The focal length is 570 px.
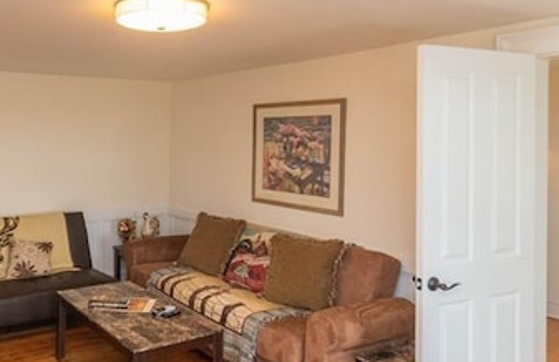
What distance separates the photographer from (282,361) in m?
3.10

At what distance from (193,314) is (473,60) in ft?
6.61

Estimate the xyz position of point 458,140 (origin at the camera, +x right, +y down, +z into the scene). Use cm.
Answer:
(77, -17, 272)

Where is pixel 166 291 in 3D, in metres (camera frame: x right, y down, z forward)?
(-0.85, 0.83, 4.15)

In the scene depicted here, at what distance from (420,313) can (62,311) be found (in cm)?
232

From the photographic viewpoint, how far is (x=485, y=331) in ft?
9.26

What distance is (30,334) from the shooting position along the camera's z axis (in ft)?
13.4

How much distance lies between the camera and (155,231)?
5374 mm

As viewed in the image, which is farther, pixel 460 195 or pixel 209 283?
pixel 209 283

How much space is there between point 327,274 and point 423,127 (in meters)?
1.33

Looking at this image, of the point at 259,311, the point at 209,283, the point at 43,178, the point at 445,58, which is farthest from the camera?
the point at 43,178

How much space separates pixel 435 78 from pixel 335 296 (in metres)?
1.58

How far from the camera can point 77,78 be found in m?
5.05

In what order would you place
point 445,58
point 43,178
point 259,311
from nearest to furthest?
point 445,58
point 259,311
point 43,178

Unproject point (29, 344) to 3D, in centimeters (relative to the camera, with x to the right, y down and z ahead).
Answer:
(-184, 121, 388)

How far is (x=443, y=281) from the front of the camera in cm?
266

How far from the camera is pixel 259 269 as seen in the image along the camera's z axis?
4.04 meters

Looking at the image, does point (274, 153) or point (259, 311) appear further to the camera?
point (274, 153)

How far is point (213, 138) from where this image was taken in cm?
524

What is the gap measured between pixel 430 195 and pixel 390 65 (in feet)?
4.35

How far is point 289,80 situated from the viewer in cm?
442

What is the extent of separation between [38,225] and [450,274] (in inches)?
134
